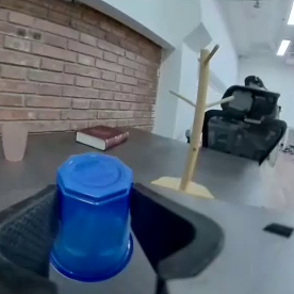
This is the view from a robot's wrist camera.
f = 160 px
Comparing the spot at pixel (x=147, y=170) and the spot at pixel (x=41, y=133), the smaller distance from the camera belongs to the spot at pixel (x=147, y=170).
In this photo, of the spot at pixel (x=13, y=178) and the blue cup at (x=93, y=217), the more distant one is the spot at pixel (x=13, y=178).
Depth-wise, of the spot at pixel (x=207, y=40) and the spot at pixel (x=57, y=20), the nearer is the spot at pixel (x=57, y=20).
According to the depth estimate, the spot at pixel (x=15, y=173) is 32 centimeters from the camera.
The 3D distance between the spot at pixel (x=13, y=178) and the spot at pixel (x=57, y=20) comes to 70 centimeters.
